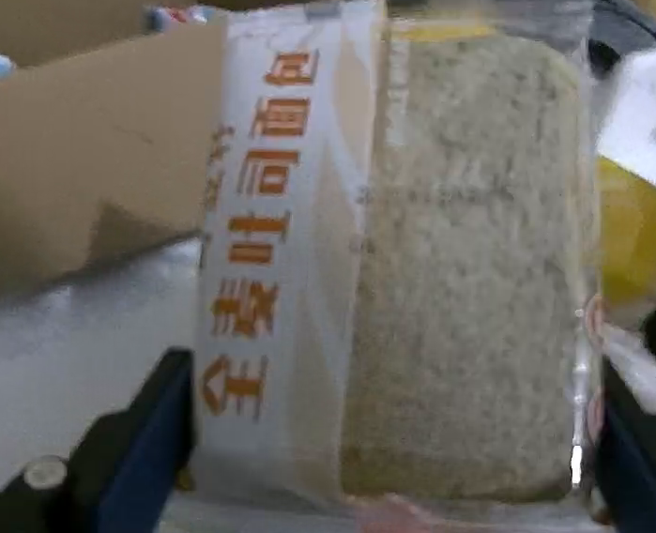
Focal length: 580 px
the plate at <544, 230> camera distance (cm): Not in this picture.
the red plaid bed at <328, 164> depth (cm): Not in frame.
